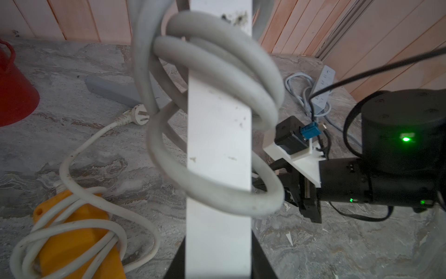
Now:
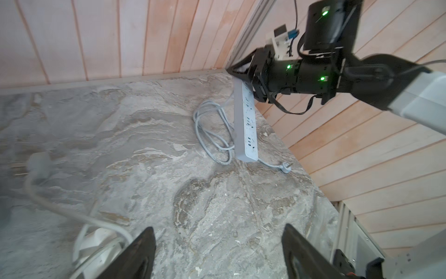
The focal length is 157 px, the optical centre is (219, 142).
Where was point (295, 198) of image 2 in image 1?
hidden
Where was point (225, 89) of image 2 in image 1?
[315, 72]
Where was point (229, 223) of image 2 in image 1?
hidden
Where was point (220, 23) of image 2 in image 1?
[324, 2]
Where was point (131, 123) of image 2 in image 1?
hidden
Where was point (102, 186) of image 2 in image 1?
hidden
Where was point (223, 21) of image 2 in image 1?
[327, 0]
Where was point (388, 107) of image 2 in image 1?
moved
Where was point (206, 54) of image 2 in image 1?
[300, 37]
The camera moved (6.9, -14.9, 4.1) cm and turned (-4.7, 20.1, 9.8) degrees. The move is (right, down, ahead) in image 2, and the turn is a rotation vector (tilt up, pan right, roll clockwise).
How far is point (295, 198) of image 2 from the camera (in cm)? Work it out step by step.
Same point in image 1: hidden, so can't triangulate
Depth: about 50.7 cm
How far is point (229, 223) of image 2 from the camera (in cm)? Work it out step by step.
Same point in image 1: hidden, so can't triangulate
Depth: about 35.8 cm
